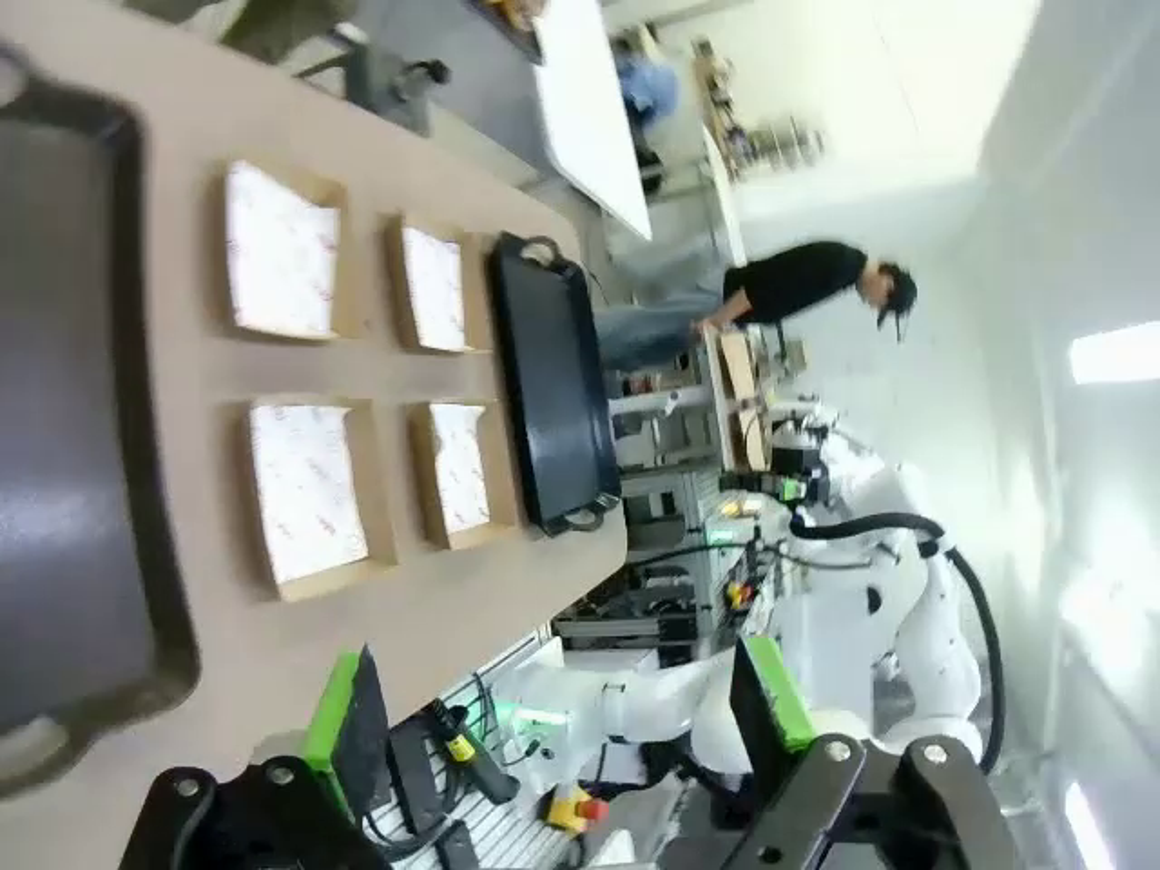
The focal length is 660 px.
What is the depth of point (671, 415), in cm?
271.1
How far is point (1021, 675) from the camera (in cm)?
351.8
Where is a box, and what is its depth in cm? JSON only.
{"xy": [437, 298], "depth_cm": 67.7}
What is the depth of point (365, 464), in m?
0.52
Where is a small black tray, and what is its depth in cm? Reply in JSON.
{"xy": [562, 430], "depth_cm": 91.4}
